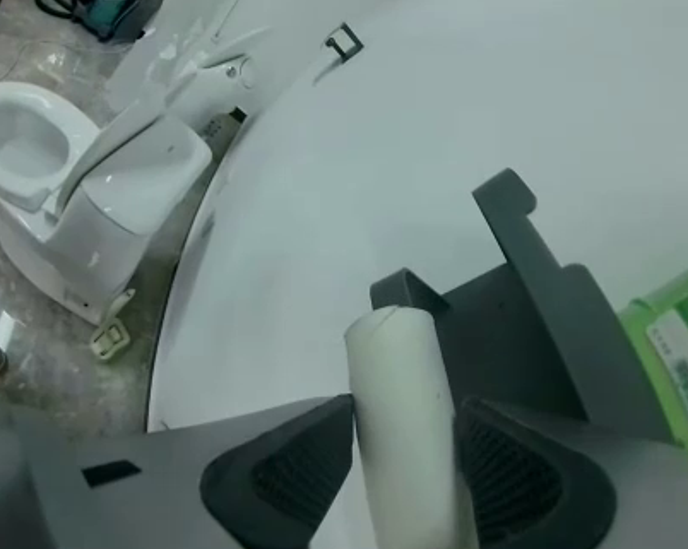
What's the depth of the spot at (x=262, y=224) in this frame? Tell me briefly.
The spot at (x=262, y=224) has a depth from the camera of 0.522 metres.
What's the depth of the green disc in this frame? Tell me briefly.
I don't see the green disc anywhere in the frame.
